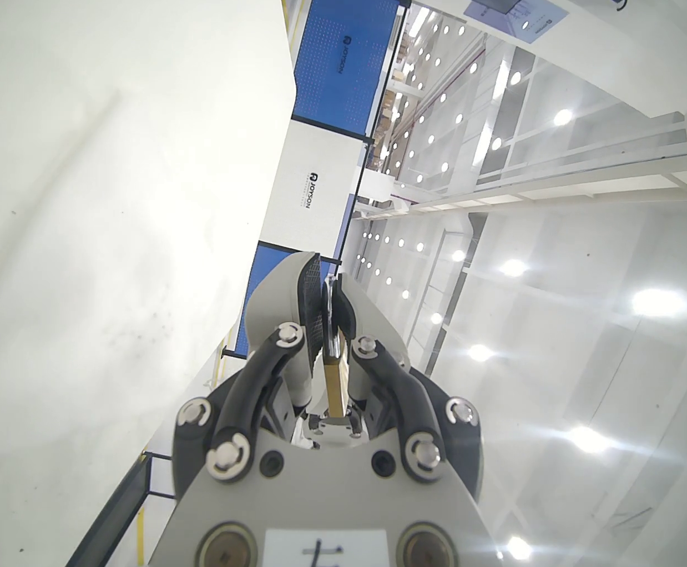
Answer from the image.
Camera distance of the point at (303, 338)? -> 9.4 centimeters
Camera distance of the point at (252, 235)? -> 58.5 centimeters
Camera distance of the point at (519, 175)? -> 419.8 centimeters
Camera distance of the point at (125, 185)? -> 15.7 centimeters
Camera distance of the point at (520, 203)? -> 437.8 centimeters
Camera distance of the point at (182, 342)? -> 34.2 centimeters
